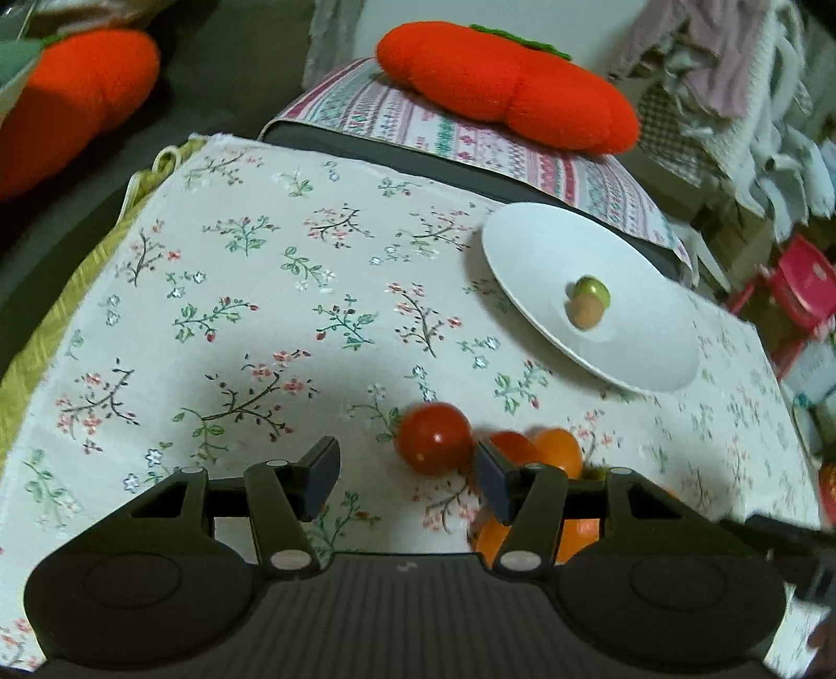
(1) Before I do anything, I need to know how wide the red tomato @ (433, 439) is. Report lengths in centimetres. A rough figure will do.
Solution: Roughly 4 cm.
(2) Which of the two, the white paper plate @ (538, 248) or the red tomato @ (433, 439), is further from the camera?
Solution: The white paper plate.
